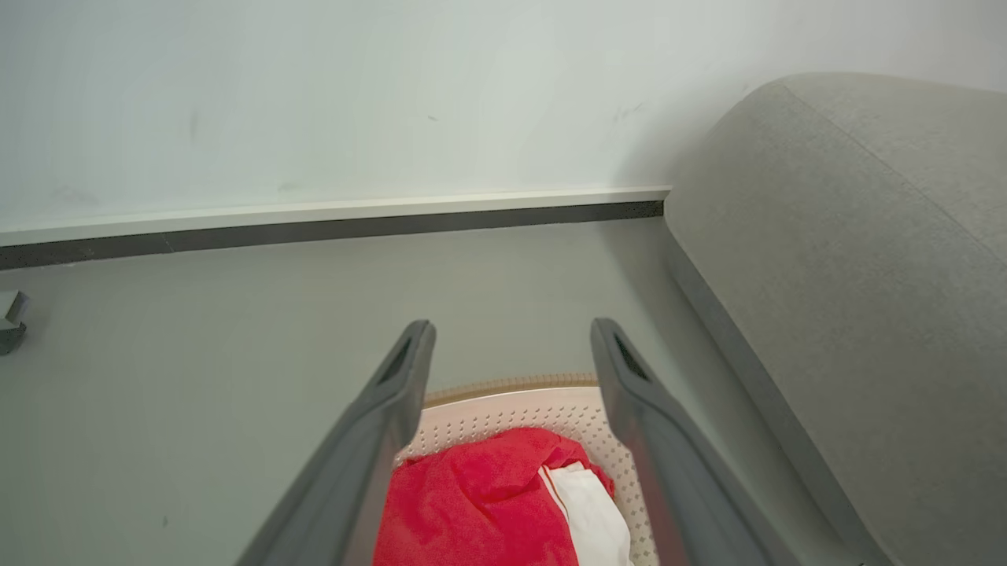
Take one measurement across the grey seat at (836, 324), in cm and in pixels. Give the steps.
Actual span ≈ 50.6 cm
Endpoints: (836, 74), (836, 527)
Span in the image = 527 − 74 = 453 px
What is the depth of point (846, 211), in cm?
35.5
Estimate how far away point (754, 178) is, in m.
0.44
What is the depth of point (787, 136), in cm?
40.7
